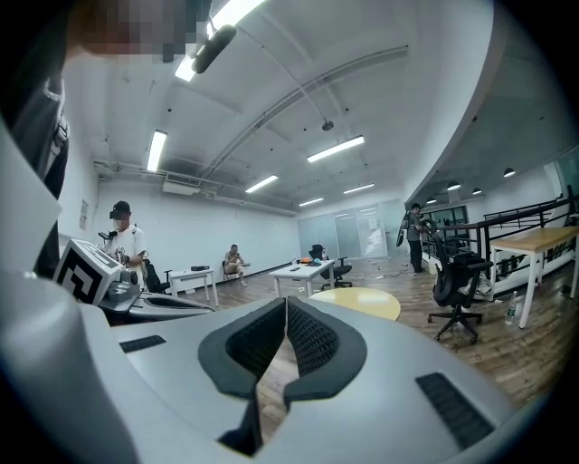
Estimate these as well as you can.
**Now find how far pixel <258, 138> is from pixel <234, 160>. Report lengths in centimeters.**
108.1 cm

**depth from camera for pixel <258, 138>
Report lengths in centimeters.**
289.6 cm

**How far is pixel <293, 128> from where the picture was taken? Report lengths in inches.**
107.5 in

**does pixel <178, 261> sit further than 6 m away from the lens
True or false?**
false

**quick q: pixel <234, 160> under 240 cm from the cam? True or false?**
false

